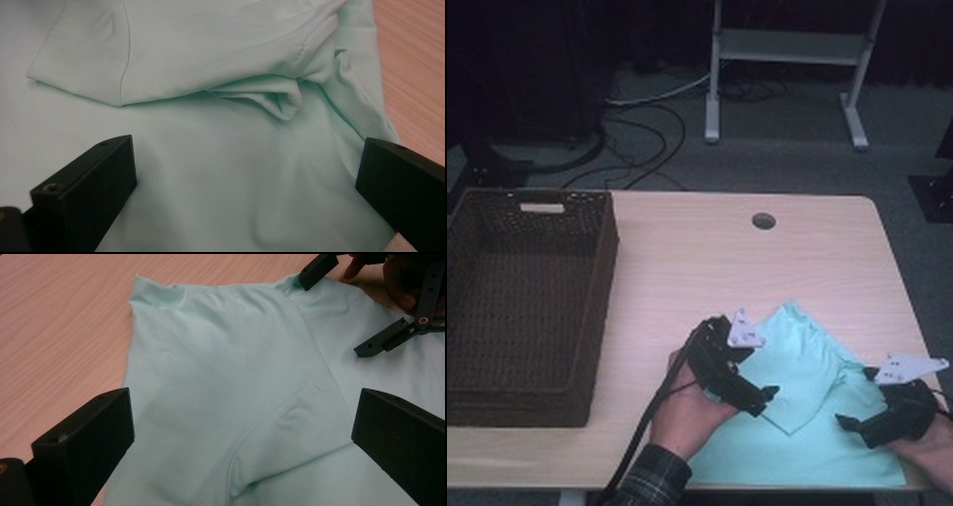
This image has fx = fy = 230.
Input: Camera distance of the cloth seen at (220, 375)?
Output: about 0.193 m
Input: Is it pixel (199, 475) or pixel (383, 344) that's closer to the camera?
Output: pixel (199, 475)
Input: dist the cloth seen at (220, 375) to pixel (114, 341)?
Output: about 0.103 m
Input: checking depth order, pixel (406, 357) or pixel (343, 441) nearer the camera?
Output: pixel (343, 441)
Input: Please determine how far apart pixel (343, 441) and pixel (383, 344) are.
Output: about 0.089 m
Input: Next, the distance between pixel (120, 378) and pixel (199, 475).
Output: about 0.102 m
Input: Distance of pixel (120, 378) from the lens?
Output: about 0.190 m
